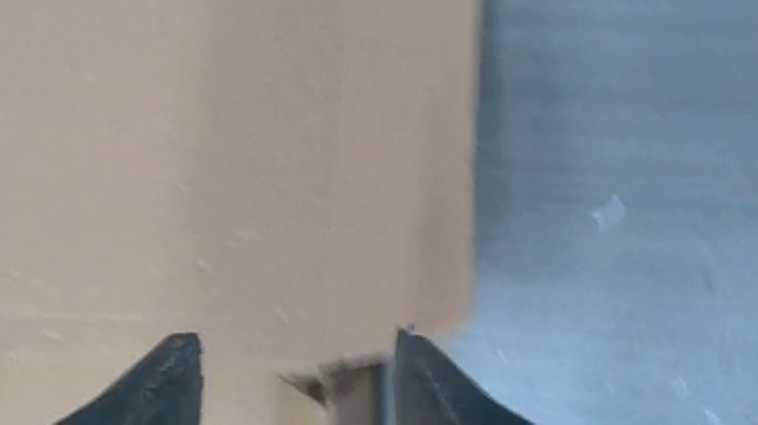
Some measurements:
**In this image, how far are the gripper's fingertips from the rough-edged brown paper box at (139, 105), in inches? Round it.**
10 inches

